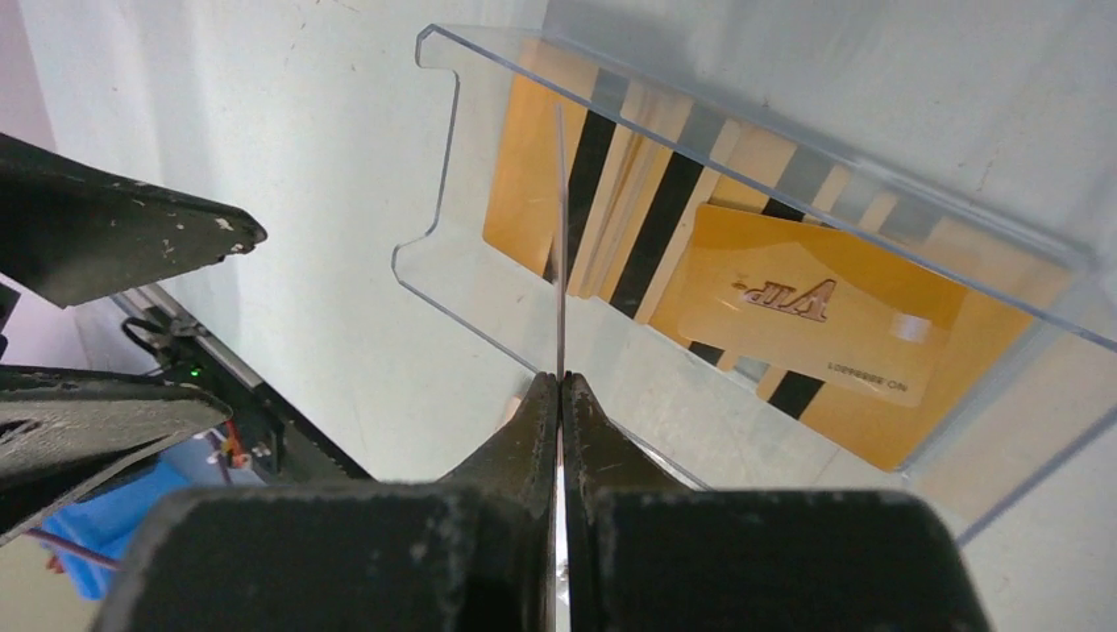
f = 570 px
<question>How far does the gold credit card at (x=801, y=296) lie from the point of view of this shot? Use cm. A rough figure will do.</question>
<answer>19</answer>
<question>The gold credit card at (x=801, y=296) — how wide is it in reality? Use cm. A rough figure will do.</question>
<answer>5</answer>
